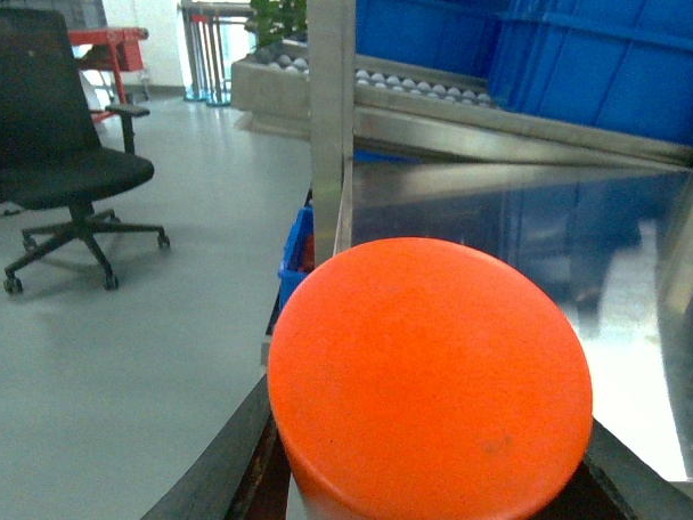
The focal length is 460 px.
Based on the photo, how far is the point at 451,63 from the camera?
1.180 m

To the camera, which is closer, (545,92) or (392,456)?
(392,456)

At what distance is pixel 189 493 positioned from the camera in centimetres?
6.3

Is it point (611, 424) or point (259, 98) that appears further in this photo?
point (259, 98)

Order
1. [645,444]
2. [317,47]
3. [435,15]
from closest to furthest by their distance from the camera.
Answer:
[645,444] < [317,47] < [435,15]

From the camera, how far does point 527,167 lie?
2.318ft

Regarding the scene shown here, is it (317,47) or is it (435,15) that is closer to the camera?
(317,47)

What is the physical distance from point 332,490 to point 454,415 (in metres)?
0.019

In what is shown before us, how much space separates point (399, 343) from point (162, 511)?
0.039 meters

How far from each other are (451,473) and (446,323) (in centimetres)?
2.0

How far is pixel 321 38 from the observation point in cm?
64.2

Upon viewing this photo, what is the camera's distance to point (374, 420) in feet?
0.202

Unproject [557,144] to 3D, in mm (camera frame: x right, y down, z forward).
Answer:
(343, -188, 734)

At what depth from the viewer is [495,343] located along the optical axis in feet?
0.203

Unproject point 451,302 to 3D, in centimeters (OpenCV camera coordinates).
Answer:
(1.5, 0.6, 6.5)

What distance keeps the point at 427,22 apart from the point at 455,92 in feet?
0.690

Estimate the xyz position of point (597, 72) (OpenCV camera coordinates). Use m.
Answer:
(0.411, -0.308, 0.739)

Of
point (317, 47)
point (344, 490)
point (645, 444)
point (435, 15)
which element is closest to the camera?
point (344, 490)

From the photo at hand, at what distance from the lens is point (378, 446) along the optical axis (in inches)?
2.36

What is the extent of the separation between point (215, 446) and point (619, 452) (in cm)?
6.2

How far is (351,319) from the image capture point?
0.216 feet

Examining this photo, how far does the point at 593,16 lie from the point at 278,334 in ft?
2.764

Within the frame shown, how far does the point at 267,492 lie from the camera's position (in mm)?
69
